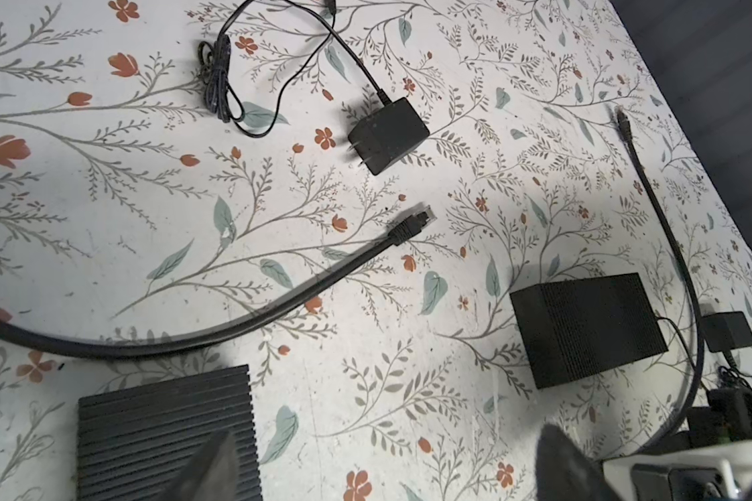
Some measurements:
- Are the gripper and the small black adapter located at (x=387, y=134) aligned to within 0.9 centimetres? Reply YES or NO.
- NO
